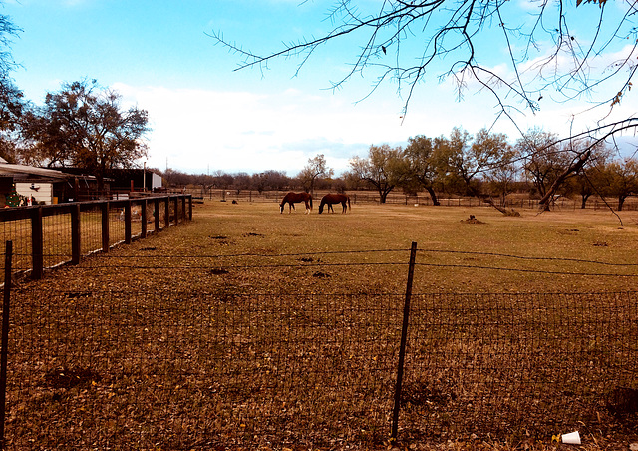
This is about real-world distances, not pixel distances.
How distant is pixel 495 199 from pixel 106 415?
56957 millimetres

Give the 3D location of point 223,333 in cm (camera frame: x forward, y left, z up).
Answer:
(491, 115, -131)

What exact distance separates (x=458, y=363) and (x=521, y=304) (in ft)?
9.59

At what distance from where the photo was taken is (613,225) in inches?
950

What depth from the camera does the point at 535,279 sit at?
8.49 m

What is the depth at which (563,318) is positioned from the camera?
5.99 m

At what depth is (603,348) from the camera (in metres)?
4.86

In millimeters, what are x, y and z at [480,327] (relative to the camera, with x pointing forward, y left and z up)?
(5434, -2176, -1372)

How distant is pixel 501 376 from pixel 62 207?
26.6 ft

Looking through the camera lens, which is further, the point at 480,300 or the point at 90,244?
the point at 90,244

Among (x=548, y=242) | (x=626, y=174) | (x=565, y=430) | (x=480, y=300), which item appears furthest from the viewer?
(x=626, y=174)

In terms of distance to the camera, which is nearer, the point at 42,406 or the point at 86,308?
the point at 42,406

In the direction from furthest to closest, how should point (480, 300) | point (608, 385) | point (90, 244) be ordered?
1. point (90, 244)
2. point (480, 300)
3. point (608, 385)

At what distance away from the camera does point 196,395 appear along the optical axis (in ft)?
11.5

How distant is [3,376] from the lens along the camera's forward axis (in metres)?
2.88

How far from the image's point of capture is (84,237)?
12.3 metres

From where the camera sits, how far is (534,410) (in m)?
3.51

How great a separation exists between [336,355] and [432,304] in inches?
103

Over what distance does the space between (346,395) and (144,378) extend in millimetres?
1878

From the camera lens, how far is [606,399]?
371cm

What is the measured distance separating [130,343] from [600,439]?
4.49 m

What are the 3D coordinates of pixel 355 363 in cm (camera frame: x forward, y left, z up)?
(425, -38, -145)

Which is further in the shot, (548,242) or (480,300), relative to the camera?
(548,242)
